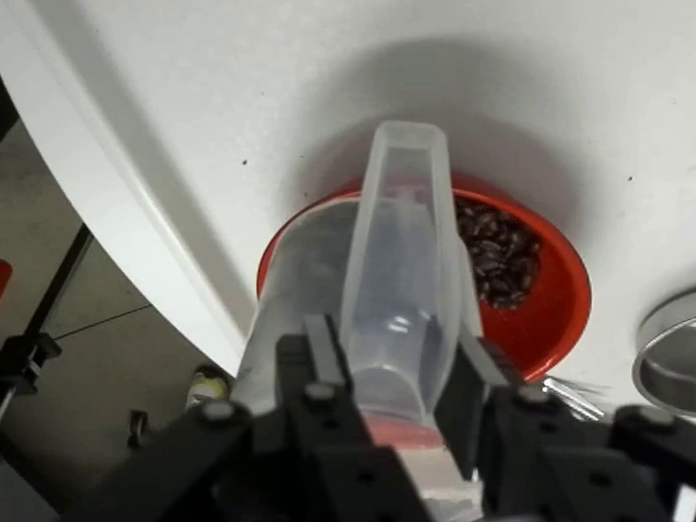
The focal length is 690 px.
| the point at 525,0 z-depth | 30.7 centimeters |
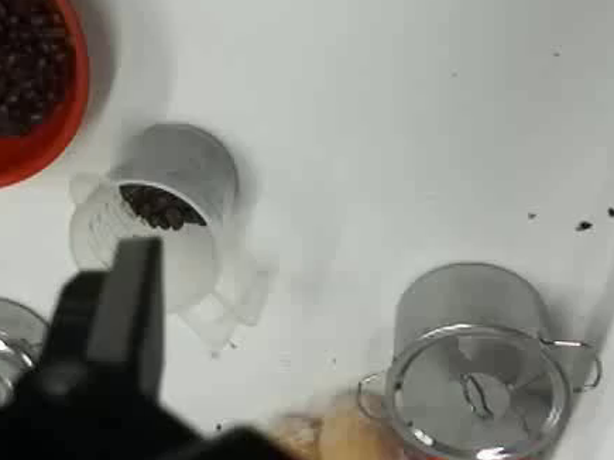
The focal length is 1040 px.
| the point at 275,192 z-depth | 61.7 centimeters |
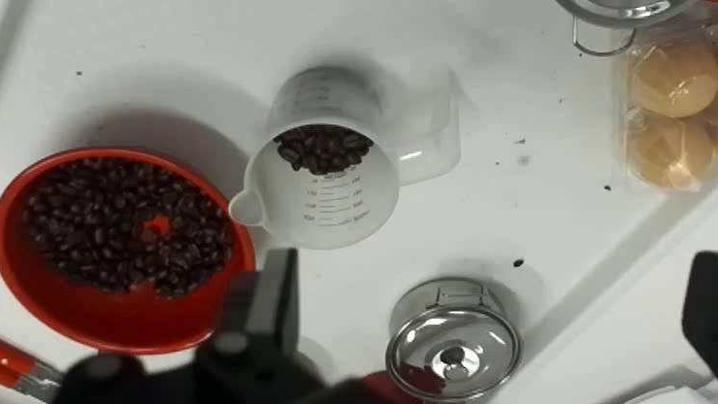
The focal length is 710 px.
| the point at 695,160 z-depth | 42.2 centimeters |
